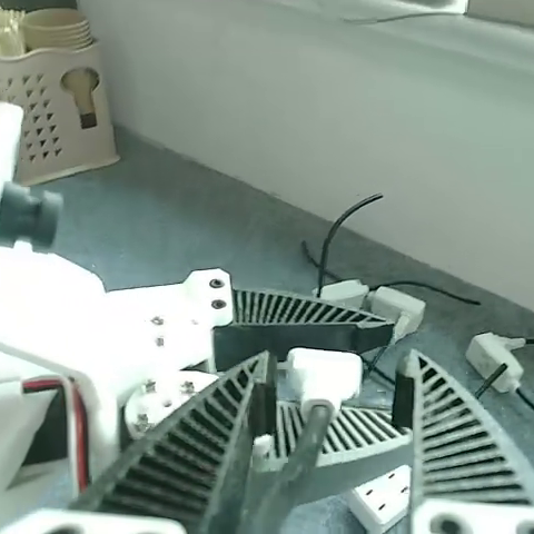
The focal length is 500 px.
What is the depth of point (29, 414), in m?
0.136
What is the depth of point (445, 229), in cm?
56.5
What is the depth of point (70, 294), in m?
0.130
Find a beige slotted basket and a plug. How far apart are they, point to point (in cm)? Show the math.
Beige slotted basket: at (50, 106), depth ≈ 60.5 cm
Plug: at (323, 373), depth ≈ 16.2 cm
Difference in the image plane ≈ 39.6 cm
Depth difference = 60.5 − 16.2 = 44.3 cm
Total distance = √(difference in the image plane² + depth difference²) = √(39.6² + 44.3²) = 59.4 cm
